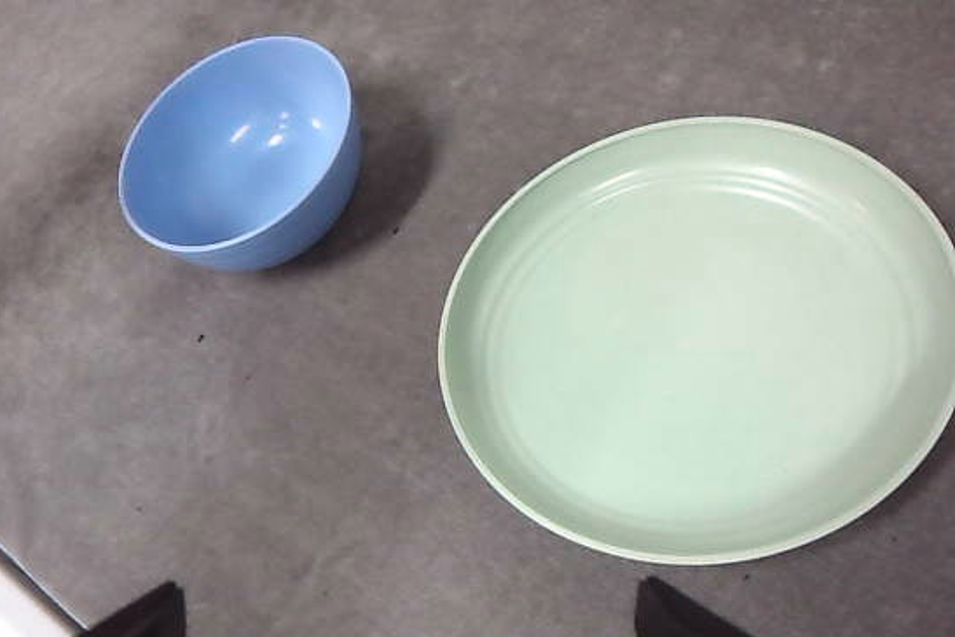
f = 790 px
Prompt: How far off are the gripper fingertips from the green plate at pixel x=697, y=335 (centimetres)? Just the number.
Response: 25

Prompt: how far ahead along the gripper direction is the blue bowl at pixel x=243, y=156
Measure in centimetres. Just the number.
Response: 39

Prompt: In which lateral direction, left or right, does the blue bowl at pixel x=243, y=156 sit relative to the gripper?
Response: left

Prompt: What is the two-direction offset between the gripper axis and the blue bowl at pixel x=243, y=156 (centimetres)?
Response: left 10 and up 5

